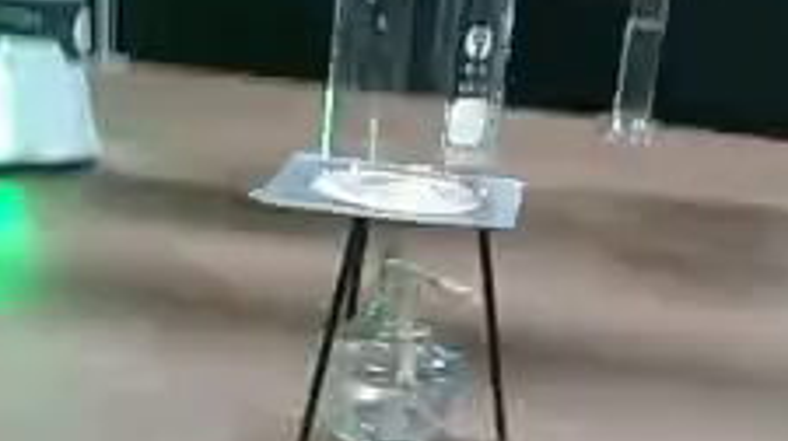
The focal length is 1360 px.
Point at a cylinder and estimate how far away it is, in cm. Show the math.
Pixel: (429, 12)
Opposite edges: (333, 46), (507, 65)
Size in pixels = √((507 - 333)² + (65 - 46)²) = 175 px
Actual size ≈ 8.3 cm
Distance = focal length × actual size / size in pixels = 1360 × 8.3 / 175 = 64.5 cm
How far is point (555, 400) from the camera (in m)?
0.799
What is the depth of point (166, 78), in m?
1.775
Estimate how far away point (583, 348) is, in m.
0.890
